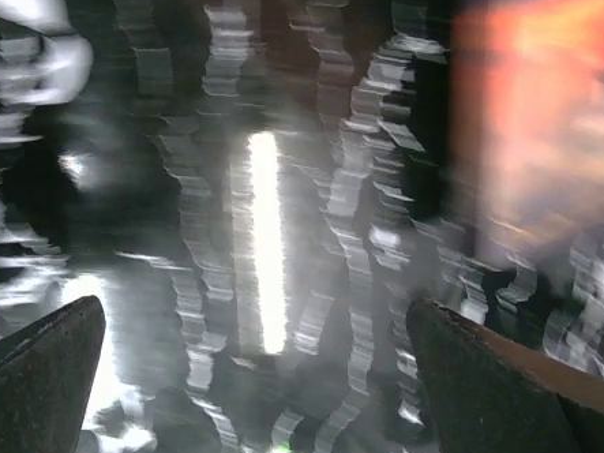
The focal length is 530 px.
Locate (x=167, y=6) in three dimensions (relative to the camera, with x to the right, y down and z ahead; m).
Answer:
(-0.043, -0.069, 0.165)

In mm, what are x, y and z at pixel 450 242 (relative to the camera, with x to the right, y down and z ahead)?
(71, 8, 262)

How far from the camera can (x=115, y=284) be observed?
179 millimetres

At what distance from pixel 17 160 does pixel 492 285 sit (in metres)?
0.236

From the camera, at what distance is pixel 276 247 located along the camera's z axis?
210 mm

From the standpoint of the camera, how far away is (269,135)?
19.6 centimetres

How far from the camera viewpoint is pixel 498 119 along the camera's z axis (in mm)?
199

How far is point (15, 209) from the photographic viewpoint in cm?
15.7

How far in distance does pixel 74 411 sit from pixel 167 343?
76 millimetres

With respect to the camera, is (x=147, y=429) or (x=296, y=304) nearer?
(x=147, y=429)

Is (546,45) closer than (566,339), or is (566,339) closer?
(546,45)

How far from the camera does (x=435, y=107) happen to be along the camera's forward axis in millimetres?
234

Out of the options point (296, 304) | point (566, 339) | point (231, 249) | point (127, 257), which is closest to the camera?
point (127, 257)

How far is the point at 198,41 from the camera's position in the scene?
0.569 ft

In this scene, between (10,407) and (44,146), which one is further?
(44,146)

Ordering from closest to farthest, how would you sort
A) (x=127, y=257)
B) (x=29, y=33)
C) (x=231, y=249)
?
1. (x=29, y=33)
2. (x=127, y=257)
3. (x=231, y=249)

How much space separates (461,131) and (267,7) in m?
0.107

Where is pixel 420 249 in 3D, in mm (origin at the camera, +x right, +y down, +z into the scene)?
(55, 11, 253)

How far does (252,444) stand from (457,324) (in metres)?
0.143

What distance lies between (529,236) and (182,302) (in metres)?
0.145

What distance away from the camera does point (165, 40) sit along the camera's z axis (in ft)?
0.550

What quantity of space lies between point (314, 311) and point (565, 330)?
195 mm

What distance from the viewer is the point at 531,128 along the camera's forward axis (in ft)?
0.678
